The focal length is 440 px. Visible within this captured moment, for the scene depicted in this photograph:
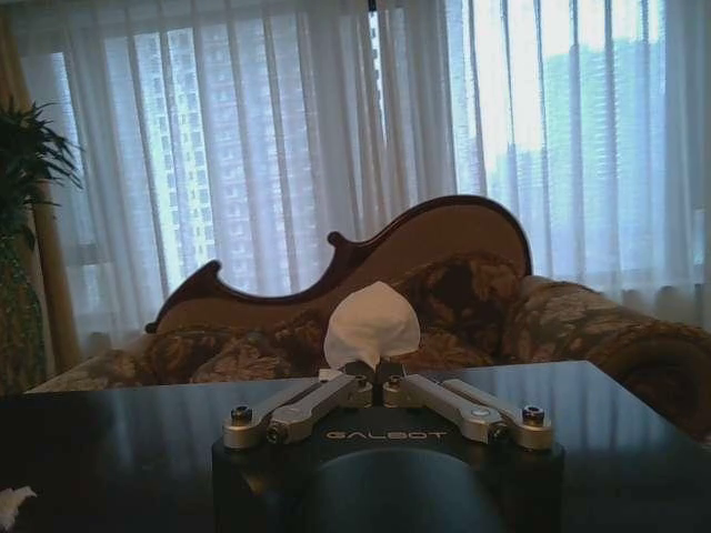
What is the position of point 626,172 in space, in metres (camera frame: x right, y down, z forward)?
(1.511, -0.528, 2.365)

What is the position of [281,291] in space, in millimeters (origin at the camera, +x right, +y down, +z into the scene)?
(-402, 132, 2541)

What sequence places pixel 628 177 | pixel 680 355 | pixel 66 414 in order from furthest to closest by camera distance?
pixel 628 177
pixel 680 355
pixel 66 414

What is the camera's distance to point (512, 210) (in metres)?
2.42

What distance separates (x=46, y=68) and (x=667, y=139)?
351.1 centimetres

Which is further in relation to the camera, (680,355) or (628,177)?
(628,177)

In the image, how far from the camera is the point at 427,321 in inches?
62.39

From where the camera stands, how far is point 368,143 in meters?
2.43

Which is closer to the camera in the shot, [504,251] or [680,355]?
[680,355]

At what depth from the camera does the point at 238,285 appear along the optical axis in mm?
2554

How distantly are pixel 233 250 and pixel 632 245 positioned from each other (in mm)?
2258

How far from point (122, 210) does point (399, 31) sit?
1.89m

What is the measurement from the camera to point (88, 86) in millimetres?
2485

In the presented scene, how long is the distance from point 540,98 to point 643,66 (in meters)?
0.56

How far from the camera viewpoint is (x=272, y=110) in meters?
2.43

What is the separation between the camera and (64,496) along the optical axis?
401mm

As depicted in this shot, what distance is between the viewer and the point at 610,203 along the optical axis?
2.38 meters
